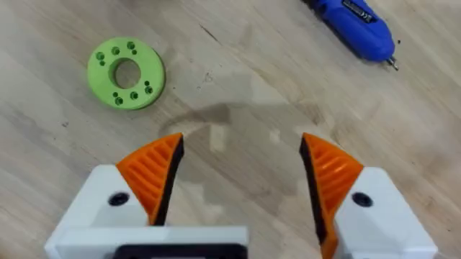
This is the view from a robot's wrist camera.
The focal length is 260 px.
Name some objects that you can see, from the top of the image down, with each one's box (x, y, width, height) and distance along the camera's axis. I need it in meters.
- blue electric screwdriver: [302, 0, 96, 71], 0.332 m
- green plastic ring: [87, 37, 78, 72], 0.328 m

